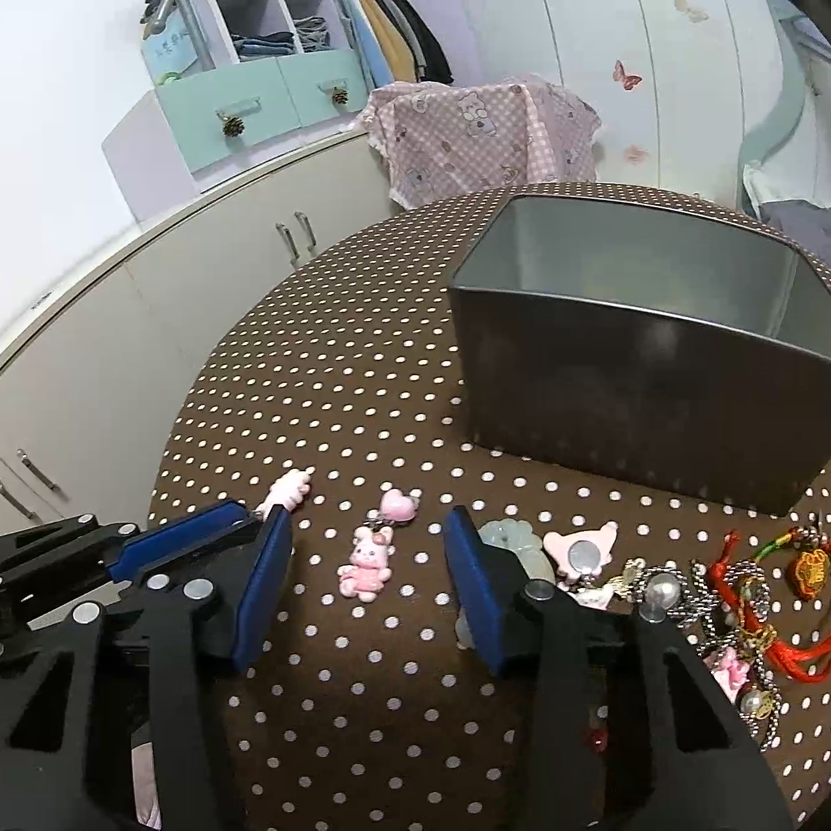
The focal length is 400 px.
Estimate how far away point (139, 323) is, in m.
0.586
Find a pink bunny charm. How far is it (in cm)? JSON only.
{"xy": [364, 578], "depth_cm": 11.9}
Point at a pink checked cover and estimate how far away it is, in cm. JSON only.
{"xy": [445, 142], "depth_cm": 87.7}
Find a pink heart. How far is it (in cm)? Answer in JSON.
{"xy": [396, 506], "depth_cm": 12.8}
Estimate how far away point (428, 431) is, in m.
0.159
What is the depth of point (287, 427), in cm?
18.4
